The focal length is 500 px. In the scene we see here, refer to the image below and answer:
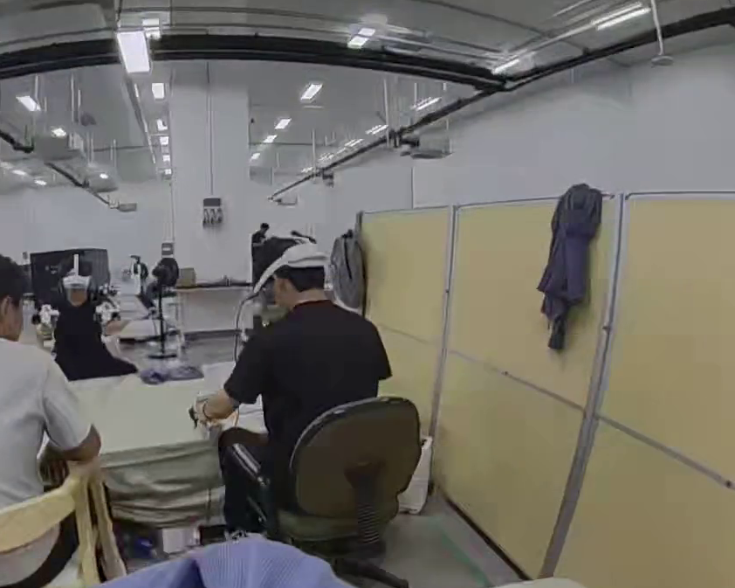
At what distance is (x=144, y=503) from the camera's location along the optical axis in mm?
1607

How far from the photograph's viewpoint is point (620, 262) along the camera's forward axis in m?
1.407

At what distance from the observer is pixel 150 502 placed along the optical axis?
5.313 feet

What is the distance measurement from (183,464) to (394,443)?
2.841 feet

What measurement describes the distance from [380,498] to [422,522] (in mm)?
918

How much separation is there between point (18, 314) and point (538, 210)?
169.8cm

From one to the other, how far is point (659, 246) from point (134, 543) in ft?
6.787

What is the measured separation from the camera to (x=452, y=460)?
226.8 cm

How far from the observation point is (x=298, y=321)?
60.52 inches

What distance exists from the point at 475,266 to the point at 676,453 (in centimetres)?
120.7

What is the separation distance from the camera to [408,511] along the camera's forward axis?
2237mm

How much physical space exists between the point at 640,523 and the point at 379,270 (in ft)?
7.297

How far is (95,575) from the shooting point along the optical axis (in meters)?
0.959

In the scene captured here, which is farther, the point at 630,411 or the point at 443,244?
the point at 443,244

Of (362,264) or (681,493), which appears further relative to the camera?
(362,264)

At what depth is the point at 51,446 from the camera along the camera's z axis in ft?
3.181

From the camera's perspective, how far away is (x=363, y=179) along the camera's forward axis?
22.514 ft

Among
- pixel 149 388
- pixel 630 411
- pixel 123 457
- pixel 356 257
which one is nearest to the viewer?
pixel 630 411

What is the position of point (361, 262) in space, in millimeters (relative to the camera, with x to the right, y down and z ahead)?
(-35, -213, 3374)

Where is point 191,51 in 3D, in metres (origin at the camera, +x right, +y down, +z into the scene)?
(-1.924, -2.964, 5.303)

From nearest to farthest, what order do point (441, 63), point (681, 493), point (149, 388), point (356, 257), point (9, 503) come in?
point (9, 503)
point (681, 493)
point (149, 388)
point (356, 257)
point (441, 63)

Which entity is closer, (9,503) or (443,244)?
(9,503)

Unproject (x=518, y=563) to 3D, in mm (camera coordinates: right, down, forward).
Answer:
(634, 1010, 1703)
